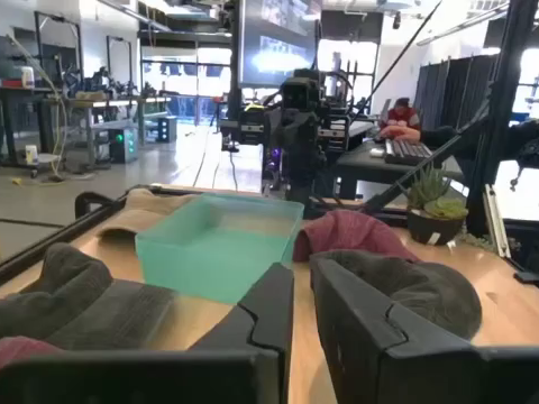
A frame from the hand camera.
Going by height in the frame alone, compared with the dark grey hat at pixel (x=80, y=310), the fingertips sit higher.
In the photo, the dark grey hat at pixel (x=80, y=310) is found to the left of the gripper.
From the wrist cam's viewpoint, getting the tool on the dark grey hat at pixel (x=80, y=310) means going down.
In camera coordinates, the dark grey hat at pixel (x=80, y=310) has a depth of 352 millimeters.
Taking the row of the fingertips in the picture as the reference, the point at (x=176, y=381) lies below it.
